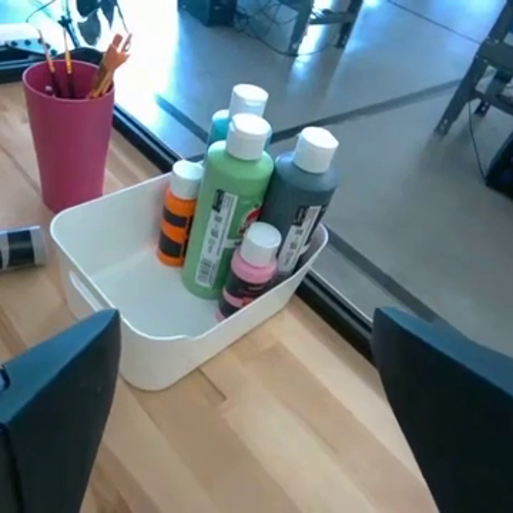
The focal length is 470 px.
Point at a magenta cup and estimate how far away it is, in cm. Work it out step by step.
Location: (69, 121)
Opposite edges: (33, 139), (112, 125)
Size in pixels = √((112 - 33)² + (139 - 125)²) = 80 px
True size ≈ 7.0 cm
Depth = focal length × true size / size in pixels = 470 × 7.0 / 80 = 41.1 cm
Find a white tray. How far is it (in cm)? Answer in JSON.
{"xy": [187, 321], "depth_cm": 39.3}
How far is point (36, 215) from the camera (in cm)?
45.5
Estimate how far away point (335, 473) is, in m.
0.327
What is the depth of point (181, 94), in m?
2.532
